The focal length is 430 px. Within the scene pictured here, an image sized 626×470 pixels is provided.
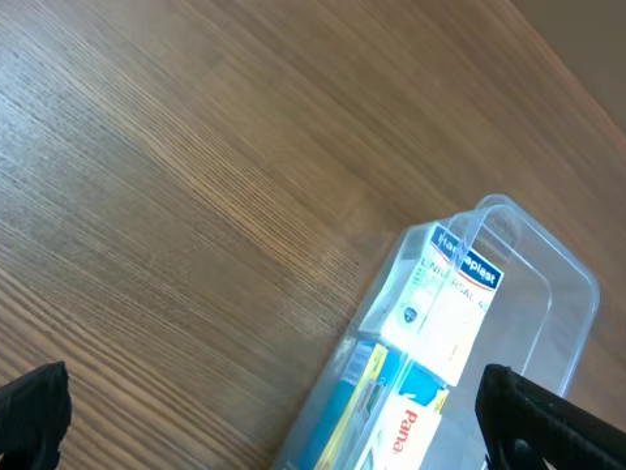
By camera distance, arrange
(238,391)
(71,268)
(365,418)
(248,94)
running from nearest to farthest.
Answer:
(71,268)
(365,418)
(238,391)
(248,94)

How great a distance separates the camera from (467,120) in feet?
1.43

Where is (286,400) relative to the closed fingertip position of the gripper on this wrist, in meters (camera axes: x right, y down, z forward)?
(-0.012, 0.096, 0.236)

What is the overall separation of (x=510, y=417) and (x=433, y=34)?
1.388 ft

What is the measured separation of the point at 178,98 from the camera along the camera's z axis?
1.032 feet

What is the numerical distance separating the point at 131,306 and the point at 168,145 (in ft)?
0.40

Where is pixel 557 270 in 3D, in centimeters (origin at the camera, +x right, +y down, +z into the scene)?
(18.7, 2.8, 34.1)

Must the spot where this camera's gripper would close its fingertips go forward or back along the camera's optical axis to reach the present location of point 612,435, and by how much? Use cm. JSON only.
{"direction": "back", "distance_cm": 2.8}

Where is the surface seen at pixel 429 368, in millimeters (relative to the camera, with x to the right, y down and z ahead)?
(88, 102, 331)

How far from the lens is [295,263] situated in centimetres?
34.4

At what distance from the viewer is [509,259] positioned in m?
0.36

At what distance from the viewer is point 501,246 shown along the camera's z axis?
1.150 ft

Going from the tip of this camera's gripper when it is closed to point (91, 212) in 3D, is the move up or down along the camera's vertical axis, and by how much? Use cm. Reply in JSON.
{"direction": "up", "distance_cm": 5.0}

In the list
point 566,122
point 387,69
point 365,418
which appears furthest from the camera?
point 566,122

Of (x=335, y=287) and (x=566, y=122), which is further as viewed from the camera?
(x=566, y=122)

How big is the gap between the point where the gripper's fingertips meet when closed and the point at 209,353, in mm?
230

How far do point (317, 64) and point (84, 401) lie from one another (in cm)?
32.0

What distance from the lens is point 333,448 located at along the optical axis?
0.30 metres

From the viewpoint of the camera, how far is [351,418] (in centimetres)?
30.5

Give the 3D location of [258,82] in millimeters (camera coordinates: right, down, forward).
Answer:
(-45, -125, 344)

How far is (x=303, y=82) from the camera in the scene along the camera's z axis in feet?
1.19

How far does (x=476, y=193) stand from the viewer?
17.04 inches

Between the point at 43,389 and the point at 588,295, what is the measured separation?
0.36 m

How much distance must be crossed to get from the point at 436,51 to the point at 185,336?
356 mm

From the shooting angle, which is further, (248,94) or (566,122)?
(566,122)

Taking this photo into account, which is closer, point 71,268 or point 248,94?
point 71,268

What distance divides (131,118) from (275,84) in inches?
4.76
